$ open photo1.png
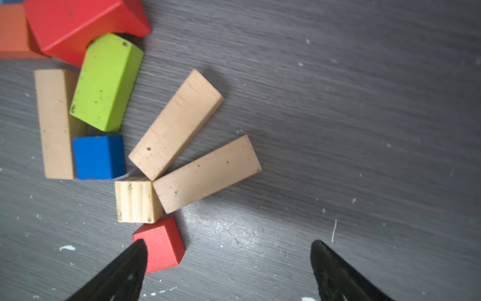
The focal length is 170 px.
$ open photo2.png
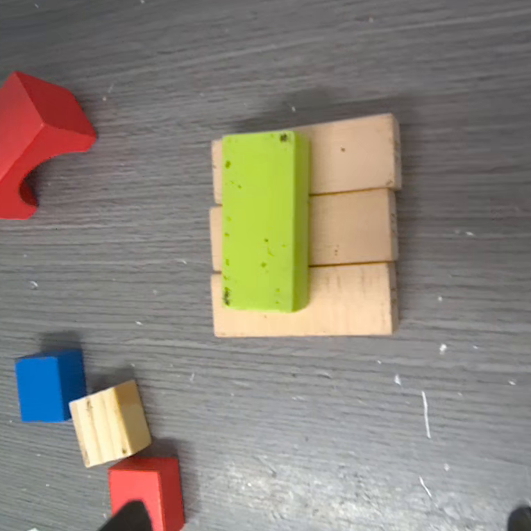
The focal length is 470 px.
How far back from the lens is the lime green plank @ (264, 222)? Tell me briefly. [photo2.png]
Relative to the camera, the lime green plank @ (264, 222) sits at a depth of 16.5 cm.
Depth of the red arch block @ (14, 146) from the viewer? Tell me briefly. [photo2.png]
The distance between the lens and the red arch block @ (14, 146) is 20.3 cm.
